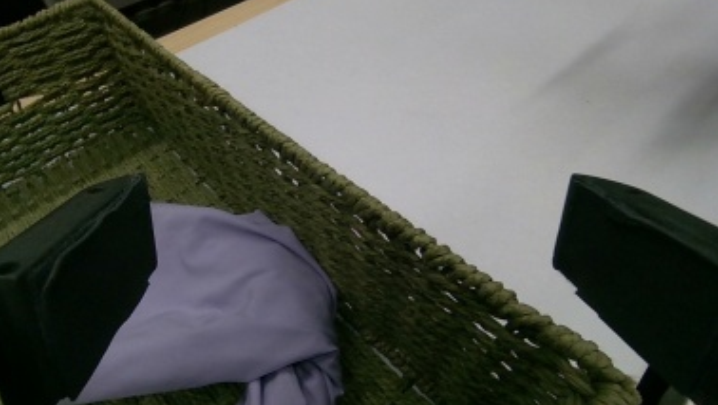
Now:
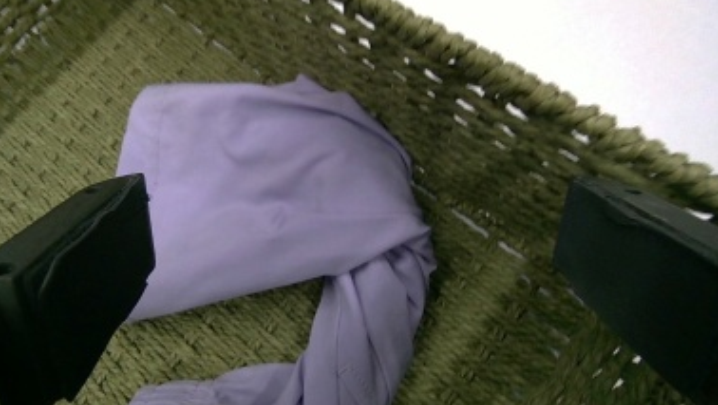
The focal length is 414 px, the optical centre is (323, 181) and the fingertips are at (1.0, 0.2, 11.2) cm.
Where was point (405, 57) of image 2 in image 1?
[315, 191]
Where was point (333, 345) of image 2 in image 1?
out of view
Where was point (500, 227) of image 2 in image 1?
[411, 366]
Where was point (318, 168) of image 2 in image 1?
[252, 281]
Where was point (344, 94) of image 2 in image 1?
[287, 227]
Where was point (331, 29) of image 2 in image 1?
[274, 171]
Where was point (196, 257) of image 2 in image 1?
[128, 345]
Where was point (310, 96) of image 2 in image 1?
[261, 225]
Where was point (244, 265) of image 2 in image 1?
[166, 356]
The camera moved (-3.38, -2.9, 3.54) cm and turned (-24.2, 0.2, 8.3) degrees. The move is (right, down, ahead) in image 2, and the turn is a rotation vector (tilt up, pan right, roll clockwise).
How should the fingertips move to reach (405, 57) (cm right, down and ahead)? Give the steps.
Match in image 1: (315, 191)
Lens distortion: small
Corrected for the turn = (315, 191) rotated by (24.2, -0.2, -8.3) degrees = (301, 9)
Parallax in x = 301 - 405 = -104 px
Pixels from centre = 301 - 323 = -22 px
Depth = (focal length * move right - pixels from centre * move ahead) / parallax = (414 * (-3.38) - (-22) * 3.54) / (-104) = (-1399.32 - (-77.88)) / (-104) = -1321.44 / (-104) = 12.7 cm
Right of the camera = (x - centre x) * depth / focal length = (405 - 323) * 12.7 / 414 = 2.5 cm
Down from the camera = (y - centre y) * depth / focal length = (57 - 181) * 12.7 / 414 = -3.8 cm
Offset = (right, down, depth) - fingertips = (2.5, -3.8, 12.7) - (1.0, 0.2, 11.2) = (1.5, -4.0, 1.5) cm
Between the fingers? no
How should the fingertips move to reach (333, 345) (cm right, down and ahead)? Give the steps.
Match in image 1: out of view, so can't triangulate
Depth ~ 16.4 cm
Right of the camera = (x - centre x) * depth / focal length = (333 - 323) * 16.4 / 414 = 0.4 cm
Down from the camera = (y - centre y) * depth / focal length = (345 - 181) * 16.4 / 414 = 6.5 cm
Offset = (right, down, depth) - fingertips = (0.4, 6.5, 16.4) - (1.0, 0.2, 11.2) = (-0.6, 6.3, 5.2) cm
Between the fingers? no
